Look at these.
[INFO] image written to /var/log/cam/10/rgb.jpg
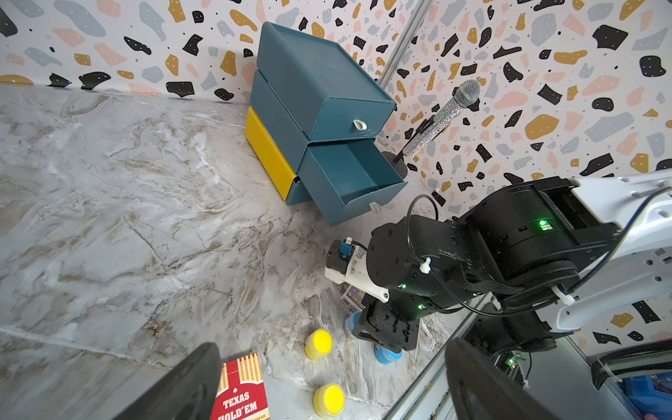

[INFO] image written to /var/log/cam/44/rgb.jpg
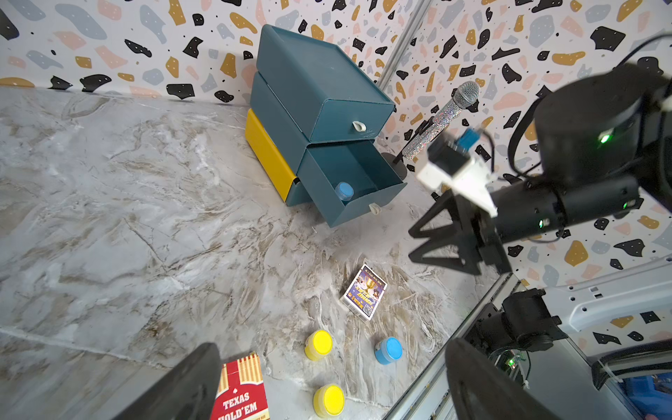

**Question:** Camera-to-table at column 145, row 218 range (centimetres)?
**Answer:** About 35.5 cm from the camera.

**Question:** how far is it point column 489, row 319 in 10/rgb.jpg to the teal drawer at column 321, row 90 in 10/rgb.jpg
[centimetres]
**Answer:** 53.4 cm

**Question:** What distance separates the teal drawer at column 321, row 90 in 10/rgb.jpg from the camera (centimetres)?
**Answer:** Roughly 33.6 cm.

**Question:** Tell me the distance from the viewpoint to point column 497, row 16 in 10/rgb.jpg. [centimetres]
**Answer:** Looks like 60.8 cm.

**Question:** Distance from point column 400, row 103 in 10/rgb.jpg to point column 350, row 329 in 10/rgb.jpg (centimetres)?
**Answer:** Approximately 76.4 cm.

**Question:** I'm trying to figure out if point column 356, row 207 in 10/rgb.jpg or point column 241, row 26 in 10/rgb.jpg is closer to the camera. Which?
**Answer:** Looks like point column 356, row 207 in 10/rgb.jpg.

